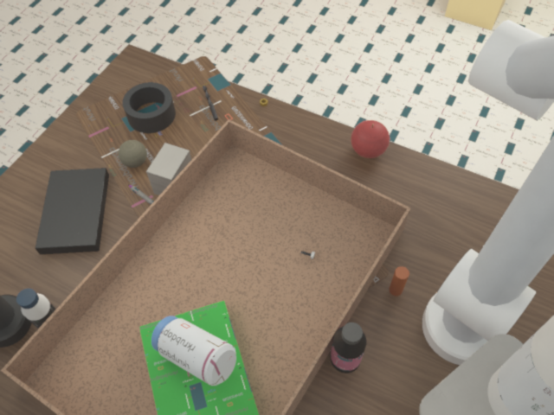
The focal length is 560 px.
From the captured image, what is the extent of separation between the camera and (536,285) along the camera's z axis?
3.287ft

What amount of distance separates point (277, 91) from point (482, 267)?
186.5 cm

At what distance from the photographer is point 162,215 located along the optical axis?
106.3 centimetres

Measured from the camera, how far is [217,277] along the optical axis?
1016 mm

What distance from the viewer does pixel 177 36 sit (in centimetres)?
272.7

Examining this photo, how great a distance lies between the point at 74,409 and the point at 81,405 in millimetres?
11

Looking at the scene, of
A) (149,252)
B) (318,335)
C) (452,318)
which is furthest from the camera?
(149,252)

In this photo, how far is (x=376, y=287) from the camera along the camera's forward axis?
1.006 m

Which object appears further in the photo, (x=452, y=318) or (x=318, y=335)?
(x=318, y=335)

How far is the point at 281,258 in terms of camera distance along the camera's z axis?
1036mm

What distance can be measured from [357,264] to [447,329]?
0.640 ft

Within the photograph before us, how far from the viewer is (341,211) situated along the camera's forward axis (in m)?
1.089

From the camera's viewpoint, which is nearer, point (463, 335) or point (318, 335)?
point (463, 335)

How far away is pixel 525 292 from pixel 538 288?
0.744ft

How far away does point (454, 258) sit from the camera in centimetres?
103.5

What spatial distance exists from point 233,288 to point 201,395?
20.2 centimetres

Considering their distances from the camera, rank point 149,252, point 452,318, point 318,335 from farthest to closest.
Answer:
1. point 149,252
2. point 318,335
3. point 452,318

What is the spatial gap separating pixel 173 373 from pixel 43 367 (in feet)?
0.744

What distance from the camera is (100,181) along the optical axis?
3.648ft

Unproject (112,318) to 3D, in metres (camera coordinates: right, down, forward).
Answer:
(-0.285, 0.193, 0.977)

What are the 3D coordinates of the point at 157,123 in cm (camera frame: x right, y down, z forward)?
(-25.4, -17.9, 119.0)

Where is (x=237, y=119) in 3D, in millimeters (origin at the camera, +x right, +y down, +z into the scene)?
(-86, -192, 1227)

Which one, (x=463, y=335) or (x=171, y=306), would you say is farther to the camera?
(x=171, y=306)
